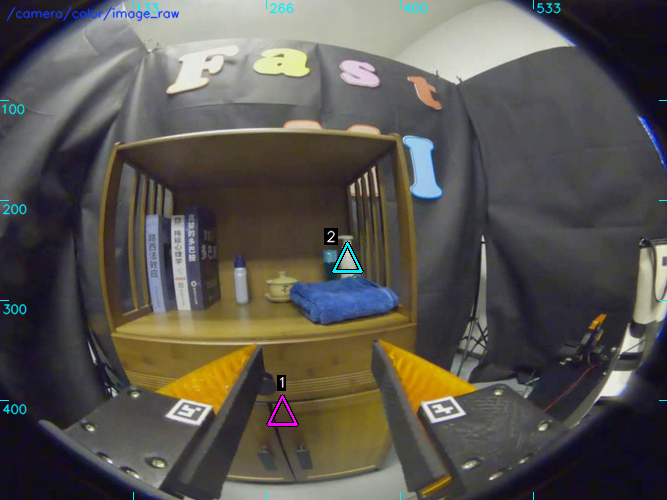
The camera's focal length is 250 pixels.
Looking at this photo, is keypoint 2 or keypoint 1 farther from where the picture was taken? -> Keypoint 2.
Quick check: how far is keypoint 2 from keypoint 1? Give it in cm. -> 45.3 centimetres.
